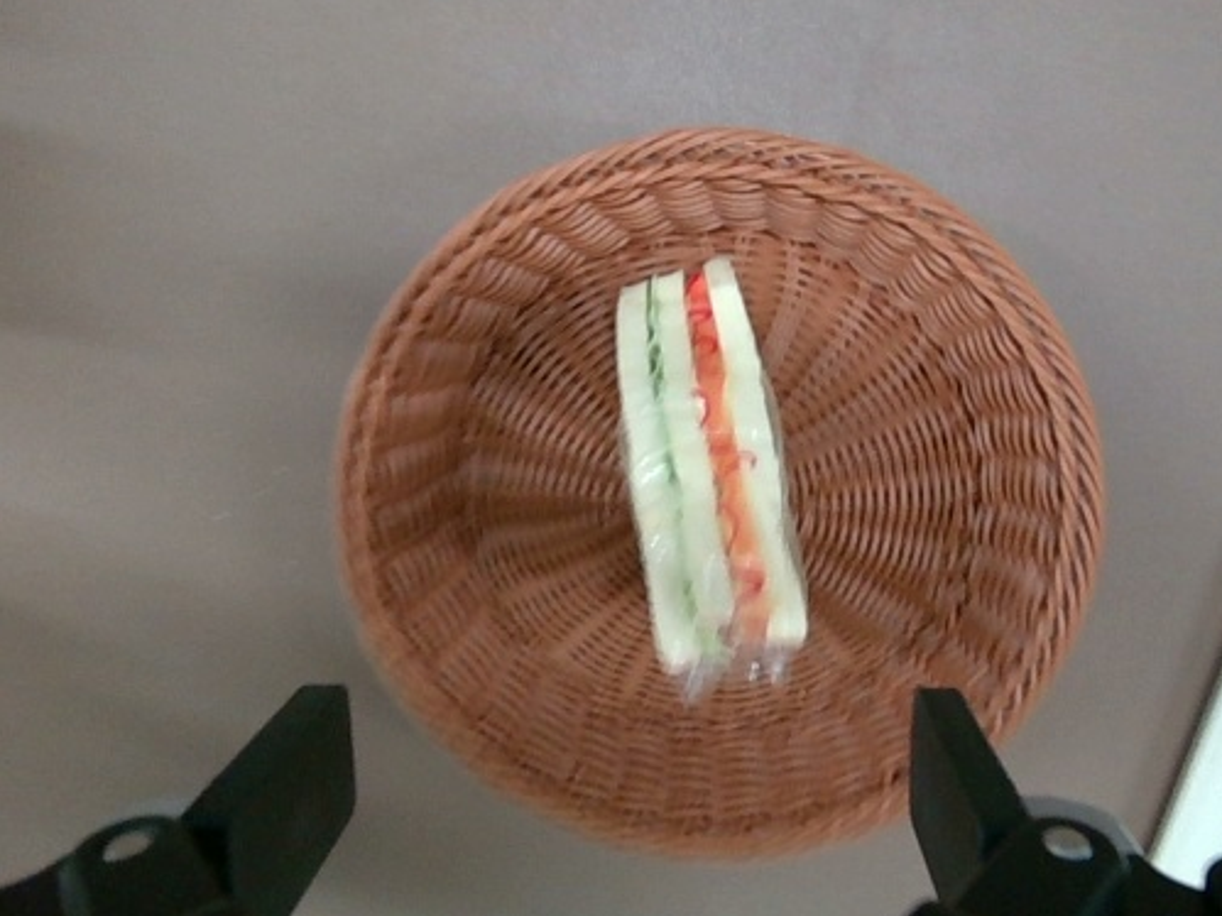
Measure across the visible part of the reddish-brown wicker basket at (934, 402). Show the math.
Real size ~ 29.0 cm
Edge pixels: (458, 753), (981, 230)
Size in the image = sqrt((981 - 458)**2 + (753 - 230)**2) = 740 px
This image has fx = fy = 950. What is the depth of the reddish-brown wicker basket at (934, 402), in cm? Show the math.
Distance = focal length * real size / size in the image = 950 * 29.0 / 740 = 37.2 cm
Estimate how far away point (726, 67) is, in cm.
37.8
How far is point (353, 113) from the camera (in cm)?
38.4
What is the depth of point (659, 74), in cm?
37.9
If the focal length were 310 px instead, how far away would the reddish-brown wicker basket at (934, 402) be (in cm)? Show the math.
Distance = focal length * real size / size in the image = 310 * 29.0 / 740 = 12.1 cm
